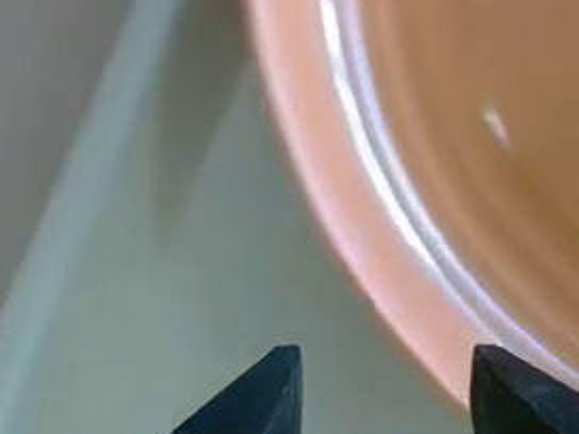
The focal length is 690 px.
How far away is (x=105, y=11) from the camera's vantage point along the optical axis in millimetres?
178

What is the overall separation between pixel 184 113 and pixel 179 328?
54mm

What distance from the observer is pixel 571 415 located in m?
0.076

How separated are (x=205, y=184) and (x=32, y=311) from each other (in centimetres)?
5.7

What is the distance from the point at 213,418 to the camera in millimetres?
76

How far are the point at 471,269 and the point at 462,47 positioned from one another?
0.163ft

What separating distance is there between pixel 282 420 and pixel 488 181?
0.091 meters

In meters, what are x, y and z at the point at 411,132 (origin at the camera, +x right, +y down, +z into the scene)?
(0.027, -0.018, 0.152)

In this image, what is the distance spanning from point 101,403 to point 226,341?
0.037 metres

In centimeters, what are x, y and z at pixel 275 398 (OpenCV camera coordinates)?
(-0.2, 2.2, 8.1)

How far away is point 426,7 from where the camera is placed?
0.508 ft

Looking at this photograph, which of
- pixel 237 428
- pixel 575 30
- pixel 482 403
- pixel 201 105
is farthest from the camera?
pixel 201 105

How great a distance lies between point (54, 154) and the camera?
182 mm

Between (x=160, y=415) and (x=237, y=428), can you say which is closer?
(x=237, y=428)

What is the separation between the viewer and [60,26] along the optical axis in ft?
0.588

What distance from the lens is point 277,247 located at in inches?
6.59

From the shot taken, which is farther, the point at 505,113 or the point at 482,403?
the point at 505,113

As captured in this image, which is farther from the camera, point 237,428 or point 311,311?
point 311,311

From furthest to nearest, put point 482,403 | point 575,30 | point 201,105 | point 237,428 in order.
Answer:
1. point 201,105
2. point 575,30
3. point 482,403
4. point 237,428

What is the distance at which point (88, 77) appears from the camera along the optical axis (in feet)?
0.585

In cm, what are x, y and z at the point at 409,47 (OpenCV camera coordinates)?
(2.7, -3.8, 15.7)

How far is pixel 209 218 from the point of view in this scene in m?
0.174

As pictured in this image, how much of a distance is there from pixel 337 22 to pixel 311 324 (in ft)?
0.225
